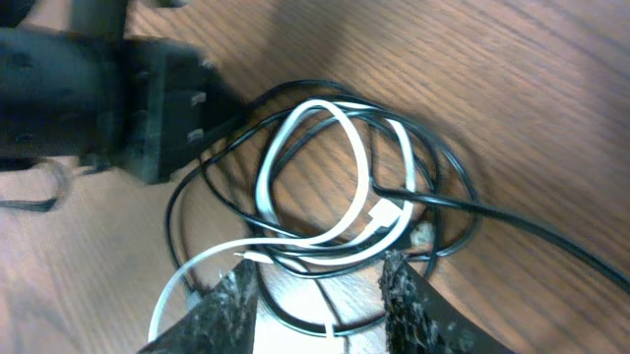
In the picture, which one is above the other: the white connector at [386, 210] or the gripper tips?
the white connector at [386, 210]

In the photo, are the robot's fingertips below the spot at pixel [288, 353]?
no

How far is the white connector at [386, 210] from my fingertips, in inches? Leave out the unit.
4.5

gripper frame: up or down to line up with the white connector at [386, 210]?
down

